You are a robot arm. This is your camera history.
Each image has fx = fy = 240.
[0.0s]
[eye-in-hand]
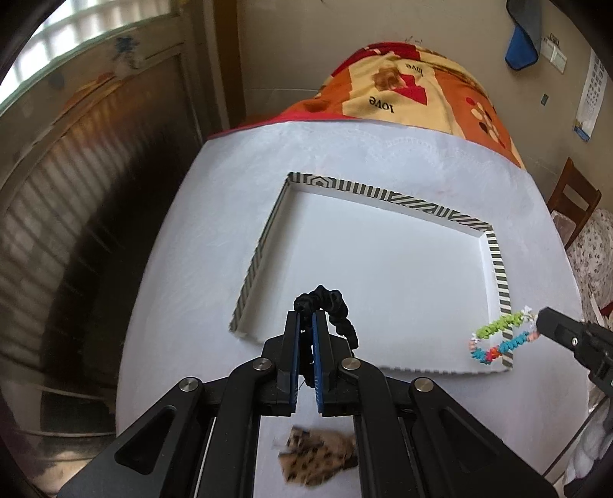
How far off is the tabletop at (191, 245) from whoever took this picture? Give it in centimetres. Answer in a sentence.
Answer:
That's 28.5 cm.
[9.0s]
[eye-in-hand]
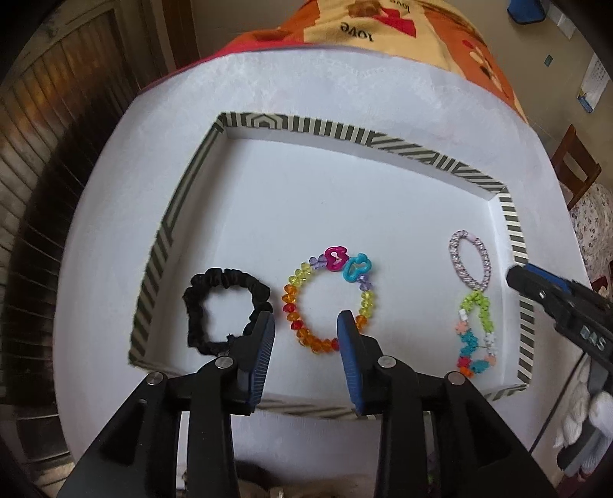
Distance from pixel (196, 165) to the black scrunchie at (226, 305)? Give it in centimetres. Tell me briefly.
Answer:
approx 11.6 cm
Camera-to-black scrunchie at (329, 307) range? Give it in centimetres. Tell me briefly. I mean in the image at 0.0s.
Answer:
About 12.5 cm from the camera.
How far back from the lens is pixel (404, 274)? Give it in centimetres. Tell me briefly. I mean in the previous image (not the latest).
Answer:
Looks like 27.9 cm.
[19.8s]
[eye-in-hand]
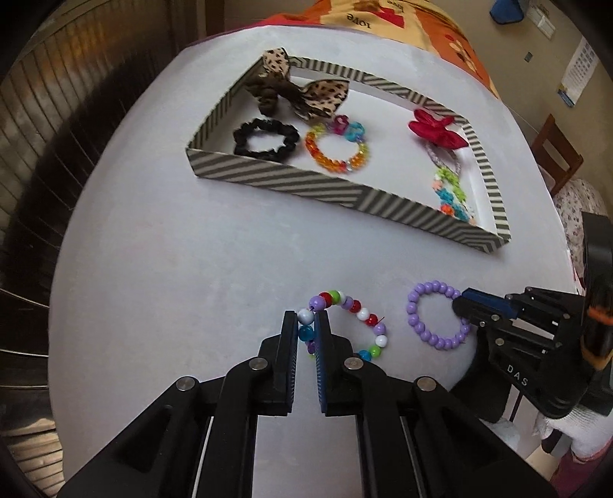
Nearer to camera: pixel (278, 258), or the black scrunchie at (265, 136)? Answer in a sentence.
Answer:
It looks like pixel (278, 258) is nearer.
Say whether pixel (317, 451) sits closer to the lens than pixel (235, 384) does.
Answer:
no
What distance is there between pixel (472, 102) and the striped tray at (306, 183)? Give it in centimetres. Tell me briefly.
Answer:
roughly 45.5 cm
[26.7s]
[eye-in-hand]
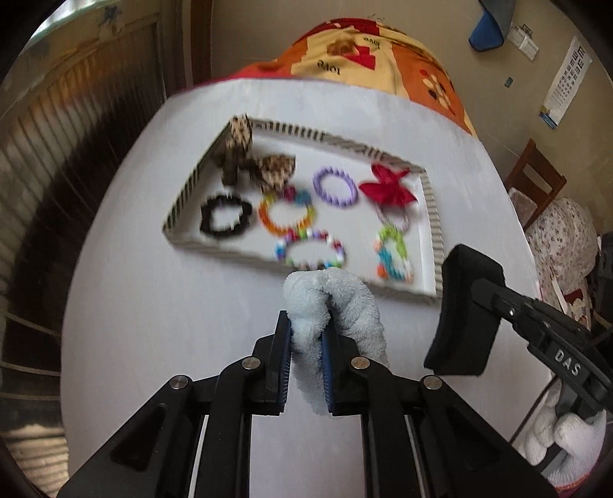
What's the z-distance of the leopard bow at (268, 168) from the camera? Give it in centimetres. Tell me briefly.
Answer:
Estimated at 27.7 cm.
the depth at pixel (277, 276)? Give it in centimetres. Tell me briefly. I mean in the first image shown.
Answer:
Somewhere near 27.0 cm.
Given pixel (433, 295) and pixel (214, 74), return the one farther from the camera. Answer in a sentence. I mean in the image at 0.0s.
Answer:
Pixel (214, 74) is further away.
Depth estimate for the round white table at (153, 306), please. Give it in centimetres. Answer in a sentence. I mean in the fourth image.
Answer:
Its depth is about 21.1 cm.
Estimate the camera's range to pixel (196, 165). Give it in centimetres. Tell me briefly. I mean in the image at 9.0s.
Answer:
16.9 cm.
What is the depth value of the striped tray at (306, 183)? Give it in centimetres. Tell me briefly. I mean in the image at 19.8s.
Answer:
About 17.9 cm.
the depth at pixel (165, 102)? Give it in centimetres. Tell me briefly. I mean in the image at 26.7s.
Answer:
34.5 cm, roughly.
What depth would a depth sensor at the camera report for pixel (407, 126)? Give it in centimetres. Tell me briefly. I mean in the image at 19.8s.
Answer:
27.0 cm, roughly.
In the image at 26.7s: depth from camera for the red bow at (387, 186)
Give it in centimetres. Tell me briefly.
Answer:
Depth: 31.6 cm.
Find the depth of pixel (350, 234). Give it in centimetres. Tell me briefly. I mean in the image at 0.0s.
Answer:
Close to 30.6 cm.
